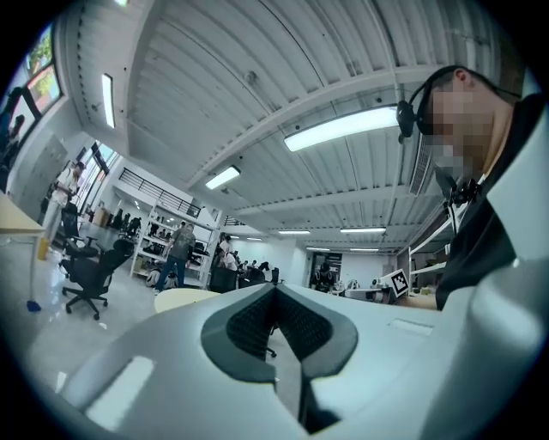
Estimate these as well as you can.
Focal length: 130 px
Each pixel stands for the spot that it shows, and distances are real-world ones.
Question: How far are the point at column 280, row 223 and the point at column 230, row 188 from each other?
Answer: 8.2 feet

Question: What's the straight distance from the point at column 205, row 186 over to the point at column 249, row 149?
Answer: 7.4 feet

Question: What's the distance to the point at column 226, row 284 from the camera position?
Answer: 6.9 feet

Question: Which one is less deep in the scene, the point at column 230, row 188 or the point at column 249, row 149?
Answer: the point at column 249, row 149

